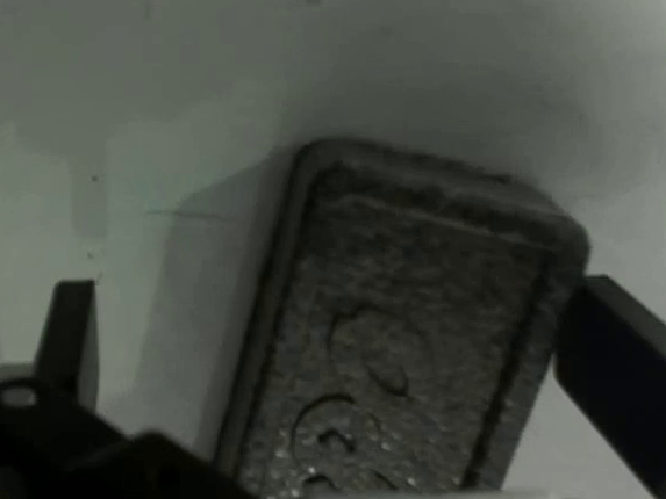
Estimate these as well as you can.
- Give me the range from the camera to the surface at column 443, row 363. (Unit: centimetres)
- Roughly 17.6 cm from the viewpoint.
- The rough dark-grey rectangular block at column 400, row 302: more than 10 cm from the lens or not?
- Yes
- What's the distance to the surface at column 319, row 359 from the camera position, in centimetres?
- Roughly 17.6 cm.
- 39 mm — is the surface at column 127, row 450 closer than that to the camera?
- No
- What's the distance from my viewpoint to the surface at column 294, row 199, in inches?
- The surface at column 294, row 199 sits about 6.9 in away.
